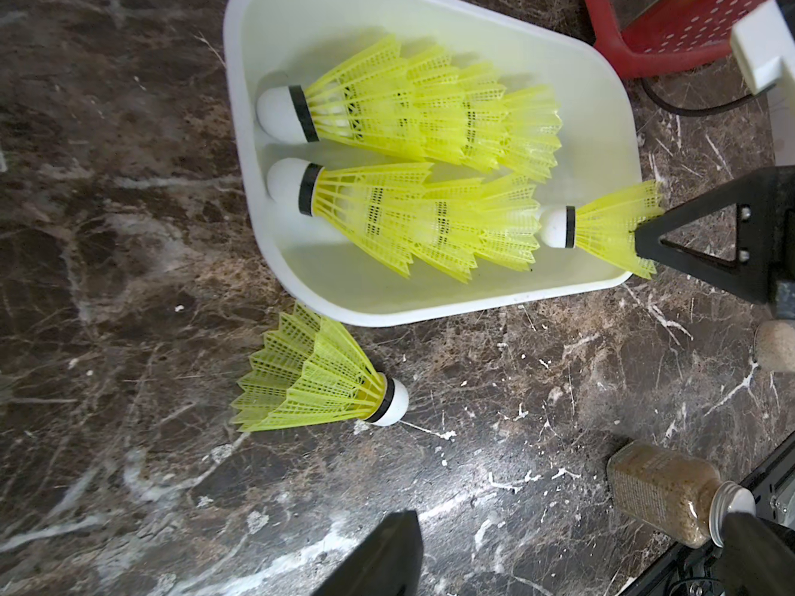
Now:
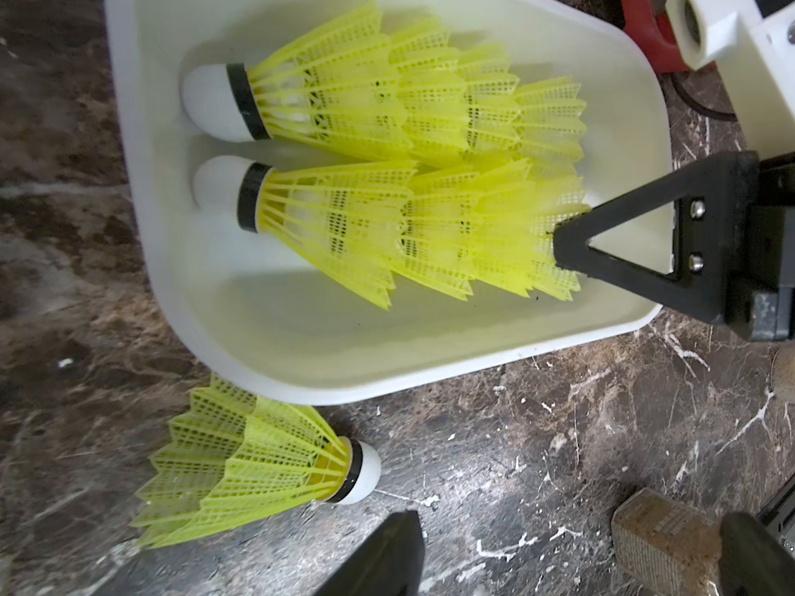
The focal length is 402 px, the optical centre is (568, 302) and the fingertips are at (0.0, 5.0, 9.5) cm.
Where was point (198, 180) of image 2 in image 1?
[270, 177]
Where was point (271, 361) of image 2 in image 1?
[332, 296]
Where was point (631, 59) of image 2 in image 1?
[600, 68]
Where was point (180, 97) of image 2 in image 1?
[255, 112]
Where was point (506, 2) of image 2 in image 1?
[494, 28]
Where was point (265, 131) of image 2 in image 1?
[316, 135]
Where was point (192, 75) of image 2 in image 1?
[264, 95]
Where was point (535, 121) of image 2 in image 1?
[520, 120]
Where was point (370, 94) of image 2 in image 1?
[393, 102]
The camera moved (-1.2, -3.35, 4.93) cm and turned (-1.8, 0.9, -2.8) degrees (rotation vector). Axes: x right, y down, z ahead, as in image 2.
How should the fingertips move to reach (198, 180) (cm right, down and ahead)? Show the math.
Same point in image 1: (270, 177)
Lens distortion: small
Without the rotation = (270, 177) rotated by (1.8, -0.9, 2.8) degrees = (264, 146)
Disparity in x = 264 - 198 = 66 px
Pixels from centre = 264 - 568 = -304 px
Depth = (focal length * move right - pixels from centre * move ahead) / disparity = (402 * (-1.2) - (-304) * 4.93) / 66 = (-482.4 - (-1498.72)) / 66 = 1016.32 / 66 = 15.4 cm
Right of the camera ~ -14.2 cm
Down from the camera ~ -4.4 cm
Offset = (right, down, depth) - fingertips = (-14.2, -4.4, 15.4) - (0.0, 5.0, 9.5) = (-14.2, -9.4, 5.9) cm
If I closed now, would that point be between the fingertips? no
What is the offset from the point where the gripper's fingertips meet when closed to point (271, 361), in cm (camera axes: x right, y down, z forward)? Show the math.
Same point in image 1: (332, 296)
Lens distortion: small
Without the rotation = (332, 296) rotated by (1.8, -0.9, 2.8) degrees = (324, 271)
Disparity in y = 271 - 361 = -90 px
Pixels from centre = 271 - 302 = -31 px
Depth = (focal length * move down - pixels from centre * move ahead) / disparity = (402 * (-3.35) - (-31) * 4.93) / (-90) = (-1346.7 - (-152.83)) / (-90) = -1193.87 / (-90) = 13.3 cm
Right of the camera ~ -9.8 cm
Down from the camera ~ 1.8 cm
Offset = (right, down, depth) - fingertips = (-9.8, 1.8, 13.3) - (0.0, 5.0, 9.5) = (-9.8, -3.2, 3.8) cm
If I closed now, would that point be between the fingertips? no
